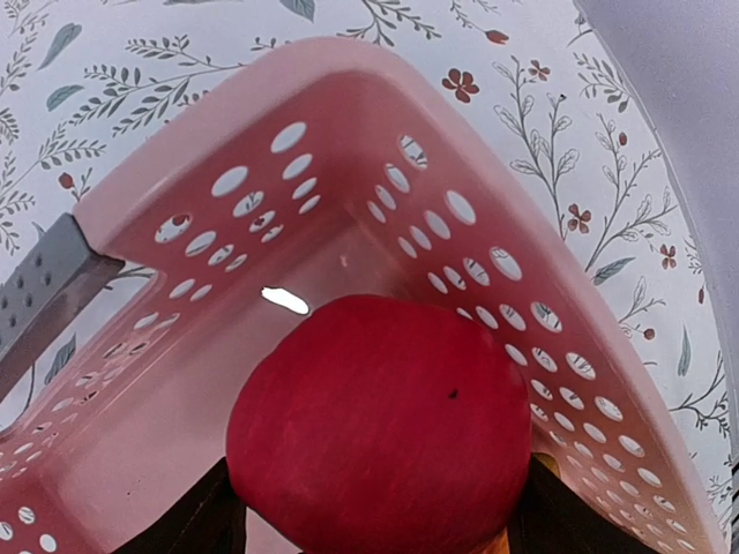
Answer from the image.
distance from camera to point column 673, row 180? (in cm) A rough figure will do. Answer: Close to 17 centimetres.
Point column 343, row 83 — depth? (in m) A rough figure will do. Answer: It's 0.07 metres away.
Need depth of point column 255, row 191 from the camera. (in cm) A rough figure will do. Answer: It's about 8 centimetres away.
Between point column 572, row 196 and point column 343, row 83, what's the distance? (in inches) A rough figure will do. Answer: Best guess: 5 inches.
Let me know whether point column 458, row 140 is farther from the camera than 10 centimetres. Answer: No
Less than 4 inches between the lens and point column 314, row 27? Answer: No
